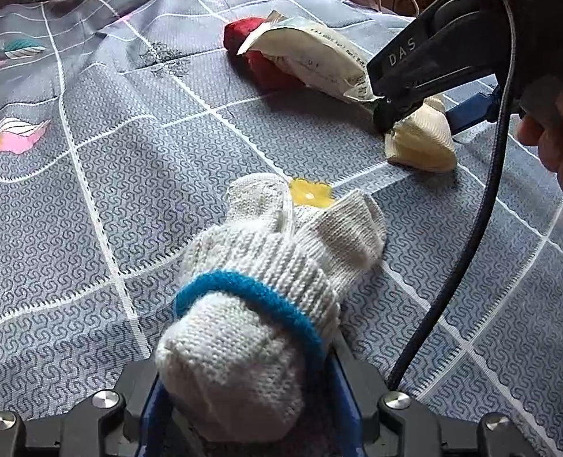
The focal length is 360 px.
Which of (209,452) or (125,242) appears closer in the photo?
(209,452)

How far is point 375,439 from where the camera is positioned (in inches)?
2.64

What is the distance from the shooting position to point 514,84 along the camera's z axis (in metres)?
0.10

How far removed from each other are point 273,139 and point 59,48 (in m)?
0.40

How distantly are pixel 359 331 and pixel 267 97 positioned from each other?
19.0 cm

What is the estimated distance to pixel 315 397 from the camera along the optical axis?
11.0cm

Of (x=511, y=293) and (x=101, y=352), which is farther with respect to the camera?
(x=511, y=293)

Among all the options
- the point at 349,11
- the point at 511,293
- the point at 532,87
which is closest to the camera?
the point at 532,87

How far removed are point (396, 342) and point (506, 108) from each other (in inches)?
3.79

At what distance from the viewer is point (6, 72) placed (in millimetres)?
317

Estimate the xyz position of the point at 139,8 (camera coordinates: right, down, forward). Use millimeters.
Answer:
(-197, -323, 412)

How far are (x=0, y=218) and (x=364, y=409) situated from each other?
0.20 m

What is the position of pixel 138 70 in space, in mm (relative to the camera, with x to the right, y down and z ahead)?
(-125, -143, 277)

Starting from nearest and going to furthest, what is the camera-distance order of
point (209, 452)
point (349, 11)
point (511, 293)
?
point (209, 452) → point (511, 293) → point (349, 11)

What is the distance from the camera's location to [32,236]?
14.5 centimetres

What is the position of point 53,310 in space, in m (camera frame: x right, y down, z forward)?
(-0.092, 0.033, 0.121)

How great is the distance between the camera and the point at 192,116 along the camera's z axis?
0.751 ft

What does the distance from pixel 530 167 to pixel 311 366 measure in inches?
10.10

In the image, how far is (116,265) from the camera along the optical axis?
140 millimetres

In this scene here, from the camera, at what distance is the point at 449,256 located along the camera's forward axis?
0.529 ft

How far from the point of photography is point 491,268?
0.518ft

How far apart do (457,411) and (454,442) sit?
0.05 m

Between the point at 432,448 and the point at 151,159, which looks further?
the point at 151,159
